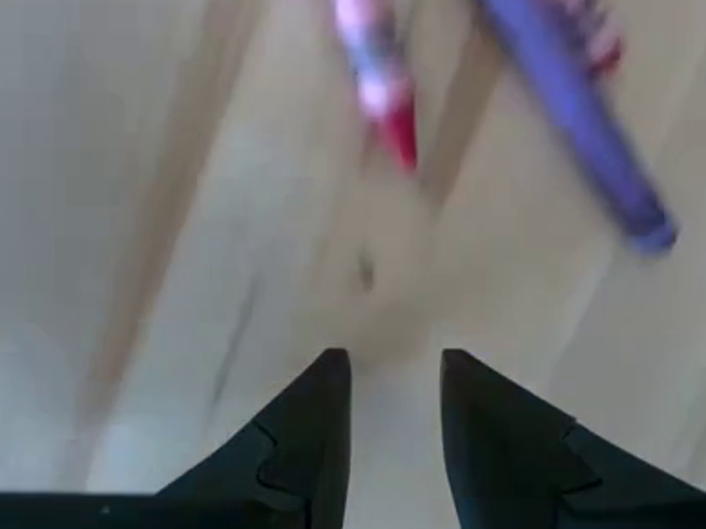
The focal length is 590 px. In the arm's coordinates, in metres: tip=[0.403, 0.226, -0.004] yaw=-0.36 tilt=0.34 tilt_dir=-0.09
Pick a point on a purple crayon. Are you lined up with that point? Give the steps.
Purple crayon: pixel (535, 31)
Spot straight below the gripper: (387, 365)
Gap right in the image: about 0.023 m
Gap up in the image: about 0.061 m
Image right, in the arm's axes = (cos(yaw), sin(yaw)) = (cos(-0.36), sin(-0.36)) = (0.936, -0.352)
Image up, in the arm's axes = (-sin(yaw), cos(yaw)) = (0.352, 0.936)
Move = gap right * image right + gap up * image up = 0.023 * (0.936, -0.352) + 0.061 * (0.352, 0.936) = (0.043, 0.049) m
Target = tip + move = (0.403, 0.226) + (0.043, 0.049) = (0.446, 0.275) m
Length of the move = sqrt(0.043^2 + 0.049^2) = 0.065 m
Lined up (within 0.02 m)? 0.065 >= 0.02, so no
